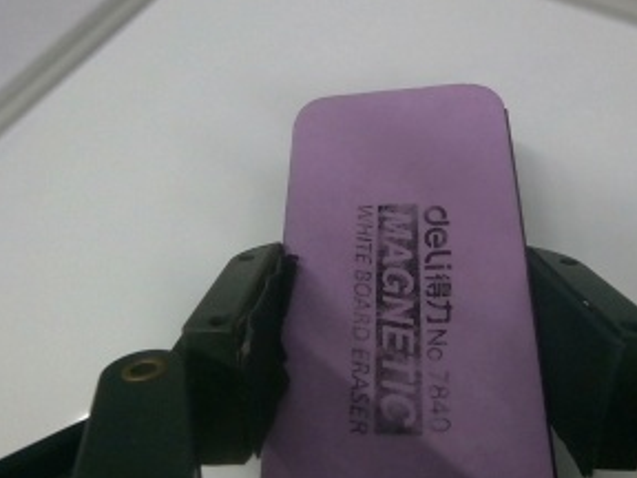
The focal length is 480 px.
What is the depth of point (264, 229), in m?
0.141
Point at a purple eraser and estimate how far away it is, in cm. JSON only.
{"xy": [408, 441], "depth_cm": 7.6}
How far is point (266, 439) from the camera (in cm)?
8.1
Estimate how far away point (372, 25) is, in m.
0.168
